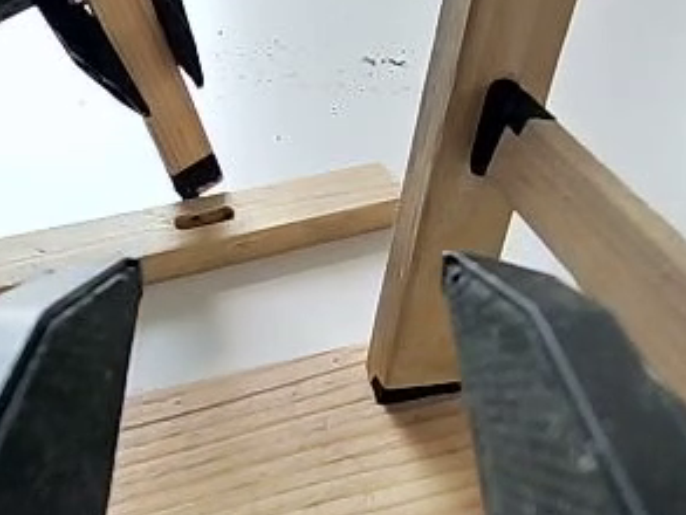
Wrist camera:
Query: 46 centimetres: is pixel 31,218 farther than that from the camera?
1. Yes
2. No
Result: 2. No
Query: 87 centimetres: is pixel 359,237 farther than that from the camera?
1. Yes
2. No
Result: 2. No
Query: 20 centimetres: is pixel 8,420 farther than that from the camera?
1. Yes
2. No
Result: 2. No
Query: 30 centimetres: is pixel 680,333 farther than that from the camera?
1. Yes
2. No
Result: 2. No
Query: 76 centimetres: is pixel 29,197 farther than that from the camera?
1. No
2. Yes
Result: 1. No
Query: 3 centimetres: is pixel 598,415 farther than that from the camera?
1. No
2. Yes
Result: 2. Yes
